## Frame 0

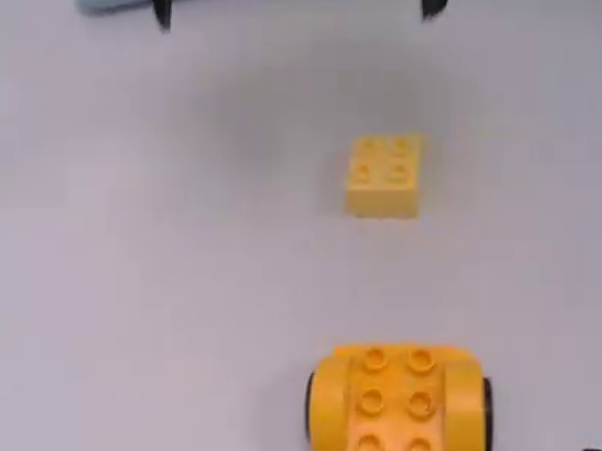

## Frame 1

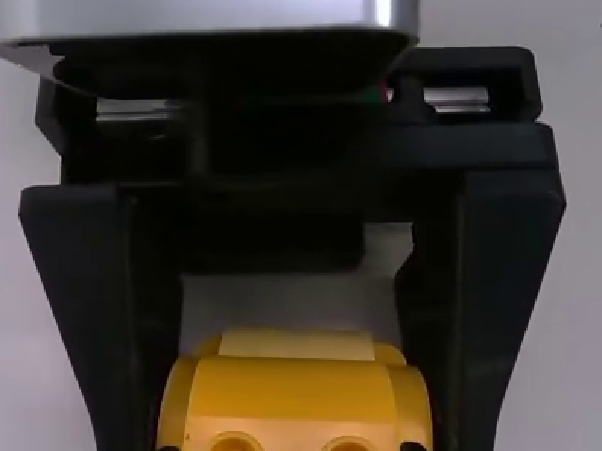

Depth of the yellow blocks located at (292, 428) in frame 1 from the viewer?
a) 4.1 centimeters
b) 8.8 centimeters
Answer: b)
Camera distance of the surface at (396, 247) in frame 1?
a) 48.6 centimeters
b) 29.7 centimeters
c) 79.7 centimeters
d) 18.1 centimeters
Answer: d)
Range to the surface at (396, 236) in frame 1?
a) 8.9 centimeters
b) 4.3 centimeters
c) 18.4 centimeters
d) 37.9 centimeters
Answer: c)
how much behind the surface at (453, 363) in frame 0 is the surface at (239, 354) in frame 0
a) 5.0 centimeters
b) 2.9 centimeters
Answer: a)
